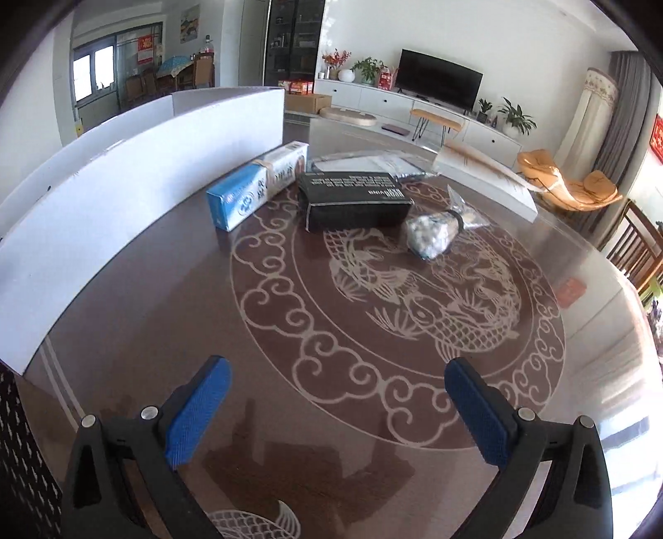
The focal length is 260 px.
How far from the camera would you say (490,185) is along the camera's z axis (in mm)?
338

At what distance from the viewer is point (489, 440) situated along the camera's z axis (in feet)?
0.20

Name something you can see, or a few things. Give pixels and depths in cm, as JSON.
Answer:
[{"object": "blue carton", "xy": [257, 188], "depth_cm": 22.5}]

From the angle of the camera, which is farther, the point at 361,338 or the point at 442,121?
the point at 442,121

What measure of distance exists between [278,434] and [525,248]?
351 mm

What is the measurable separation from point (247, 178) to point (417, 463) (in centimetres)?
25.2

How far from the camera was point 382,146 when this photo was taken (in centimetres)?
41.5

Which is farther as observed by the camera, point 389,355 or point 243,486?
point 389,355

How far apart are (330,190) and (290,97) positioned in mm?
2870

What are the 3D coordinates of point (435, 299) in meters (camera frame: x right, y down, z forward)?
(0.081, 0.012, 0.196)

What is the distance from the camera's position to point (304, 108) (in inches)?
89.47

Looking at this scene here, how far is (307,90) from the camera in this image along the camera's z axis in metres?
2.27

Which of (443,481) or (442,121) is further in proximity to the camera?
(442,121)

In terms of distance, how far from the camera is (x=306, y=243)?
0.717 ft

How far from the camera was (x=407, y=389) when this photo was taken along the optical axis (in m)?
0.15

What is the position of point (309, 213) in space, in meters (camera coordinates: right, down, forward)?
(-0.022, -0.060, 0.209)

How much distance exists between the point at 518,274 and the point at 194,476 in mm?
339

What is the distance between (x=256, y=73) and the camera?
3.17 metres
